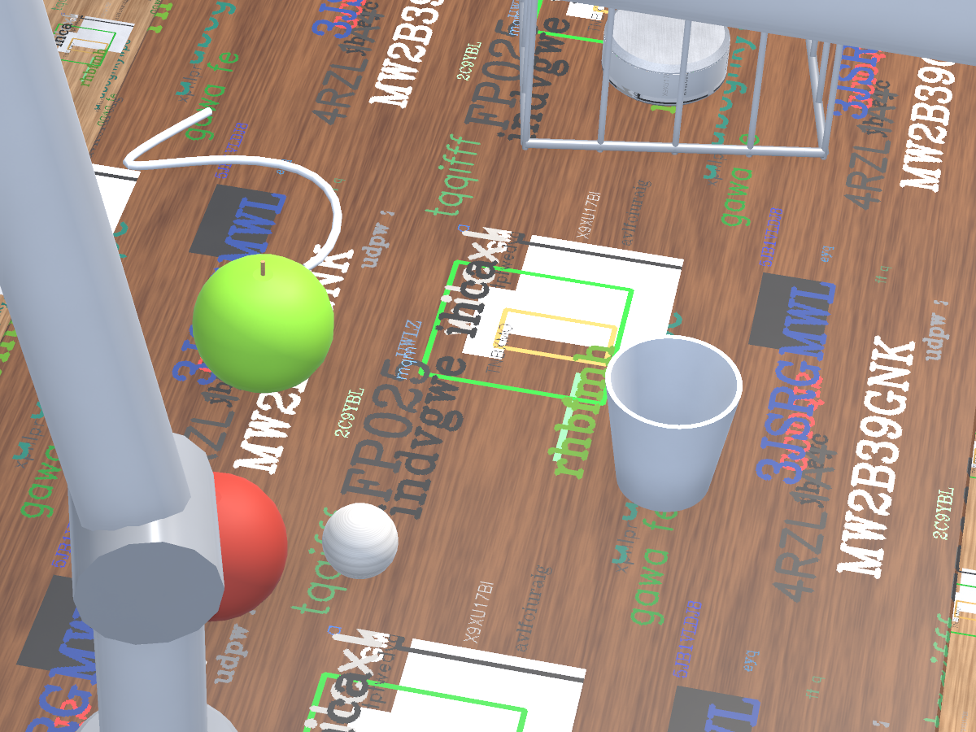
- Where along the depth axis is the can near x=660, y=57, counting from the camera?
- 6.9 feet
- Tell me the distance from the viewpoint to the ball near x=359, y=541.
- 5.8 feet
- Judging by depth only, is point x=199, y=710 nearer to the viewer than point x=248, y=297? Return a boolean.
- true
- From where this photo was taken, how far away is the cup near x=669, y=418?
- 6.1 feet
